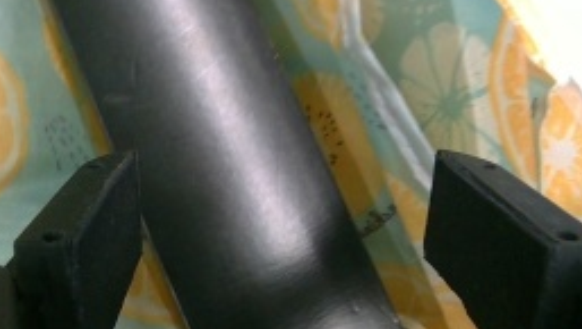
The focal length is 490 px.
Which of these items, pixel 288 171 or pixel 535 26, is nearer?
pixel 288 171

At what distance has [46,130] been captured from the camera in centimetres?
12.2

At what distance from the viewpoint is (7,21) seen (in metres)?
0.120

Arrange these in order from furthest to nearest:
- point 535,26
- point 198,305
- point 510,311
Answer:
point 535,26 → point 198,305 → point 510,311

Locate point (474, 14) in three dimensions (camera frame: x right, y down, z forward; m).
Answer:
(0.043, -0.035, 0.118)

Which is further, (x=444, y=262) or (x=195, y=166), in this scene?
(x=195, y=166)

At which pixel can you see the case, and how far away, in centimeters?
(218, 150), 12.2 centimeters

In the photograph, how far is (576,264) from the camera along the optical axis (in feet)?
0.233

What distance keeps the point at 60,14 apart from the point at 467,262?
0.109 metres

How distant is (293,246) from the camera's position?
0.122 meters

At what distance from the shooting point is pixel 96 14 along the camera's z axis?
0.394ft

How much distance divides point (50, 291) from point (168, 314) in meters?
0.062

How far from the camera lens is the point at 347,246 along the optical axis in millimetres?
126

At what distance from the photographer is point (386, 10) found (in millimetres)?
122

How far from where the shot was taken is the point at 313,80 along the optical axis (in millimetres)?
146

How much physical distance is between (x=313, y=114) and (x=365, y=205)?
0.031m

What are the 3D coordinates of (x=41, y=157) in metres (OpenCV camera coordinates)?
(-0.064, -0.002, 0.121)

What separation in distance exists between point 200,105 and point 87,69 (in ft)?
0.098
